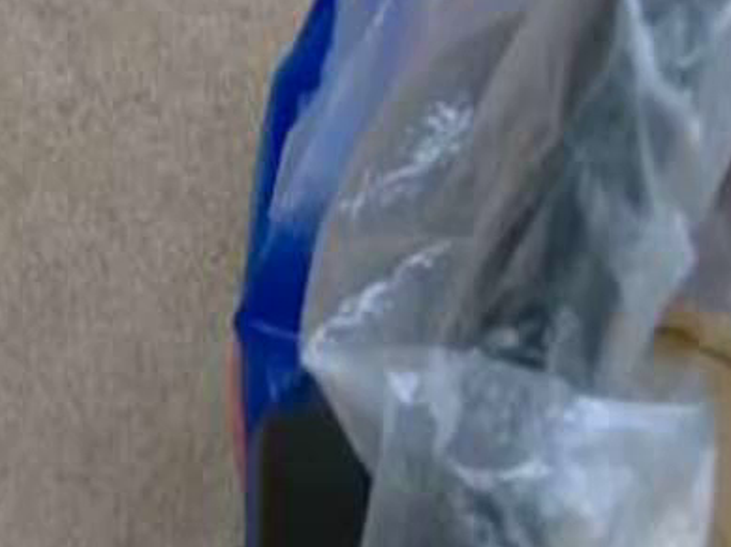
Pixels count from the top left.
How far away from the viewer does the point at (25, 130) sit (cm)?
35.5 cm
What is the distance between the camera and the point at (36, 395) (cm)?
34.3 cm
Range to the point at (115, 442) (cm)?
35.0 cm
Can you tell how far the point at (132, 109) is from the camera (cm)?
37.0 cm
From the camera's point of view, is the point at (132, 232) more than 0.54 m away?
no
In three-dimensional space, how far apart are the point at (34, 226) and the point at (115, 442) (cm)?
7.1 cm
